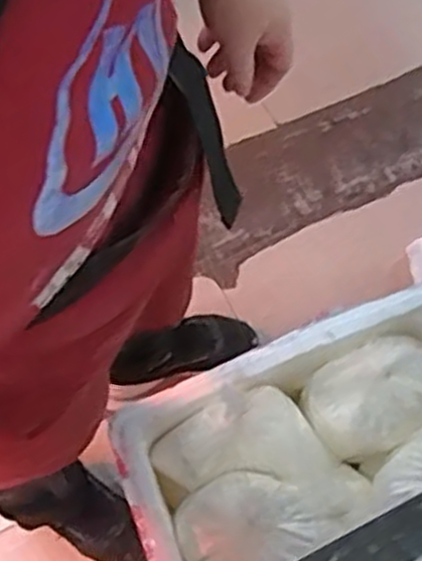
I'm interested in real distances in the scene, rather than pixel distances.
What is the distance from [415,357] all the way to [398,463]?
14.1 centimetres

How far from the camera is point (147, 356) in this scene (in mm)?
1259

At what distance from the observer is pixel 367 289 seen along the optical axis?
4.615 ft

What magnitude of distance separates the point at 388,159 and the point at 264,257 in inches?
12.99

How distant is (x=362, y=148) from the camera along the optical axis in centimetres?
154.4

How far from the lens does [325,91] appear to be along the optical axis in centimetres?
189.7

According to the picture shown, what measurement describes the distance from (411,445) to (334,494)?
0.126m

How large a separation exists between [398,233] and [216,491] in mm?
713

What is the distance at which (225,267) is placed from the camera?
1.439 m

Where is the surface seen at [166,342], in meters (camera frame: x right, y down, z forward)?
(-0.069, 0.098, 1.269)

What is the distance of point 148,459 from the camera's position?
1000mm

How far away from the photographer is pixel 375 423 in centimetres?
99.6

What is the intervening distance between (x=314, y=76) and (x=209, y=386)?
1117 mm

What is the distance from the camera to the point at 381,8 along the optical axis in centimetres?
191.4

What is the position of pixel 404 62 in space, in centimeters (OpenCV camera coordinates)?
(46.2, -51.9, 189.2)

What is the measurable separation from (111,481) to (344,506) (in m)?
0.442

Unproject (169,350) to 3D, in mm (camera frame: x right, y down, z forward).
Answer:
(-64, 110, 1262)

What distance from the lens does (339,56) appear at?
189.5cm
